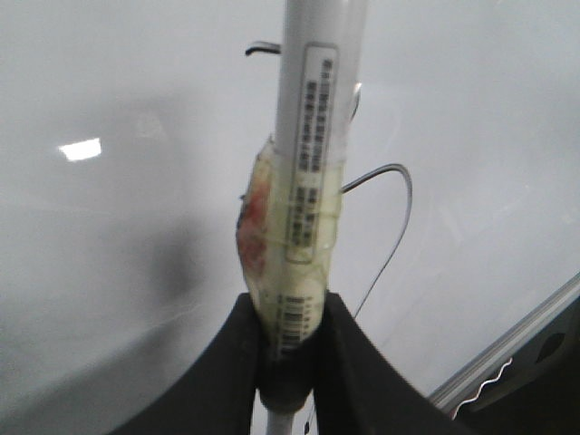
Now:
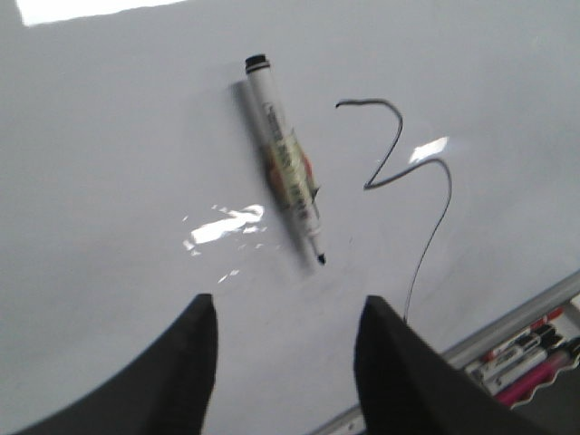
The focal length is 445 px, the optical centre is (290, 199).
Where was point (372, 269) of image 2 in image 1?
hidden
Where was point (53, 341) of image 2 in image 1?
out of view
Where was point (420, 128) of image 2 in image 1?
[381, 112]
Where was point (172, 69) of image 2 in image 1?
out of view
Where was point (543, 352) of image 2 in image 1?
hidden
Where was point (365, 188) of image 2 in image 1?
hidden
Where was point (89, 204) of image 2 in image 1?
out of view
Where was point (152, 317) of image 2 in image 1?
out of view
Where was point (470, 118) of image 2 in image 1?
[453, 103]
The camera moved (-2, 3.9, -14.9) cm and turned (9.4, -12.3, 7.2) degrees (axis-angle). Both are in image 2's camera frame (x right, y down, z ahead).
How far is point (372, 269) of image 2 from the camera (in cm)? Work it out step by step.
Match in image 1: hidden, so can't triangulate
Estimated depth ≈ 31.8 cm
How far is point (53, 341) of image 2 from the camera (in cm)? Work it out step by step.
Match in image 1: out of view, so can't triangulate
Estimated depth ≈ 23.3 cm
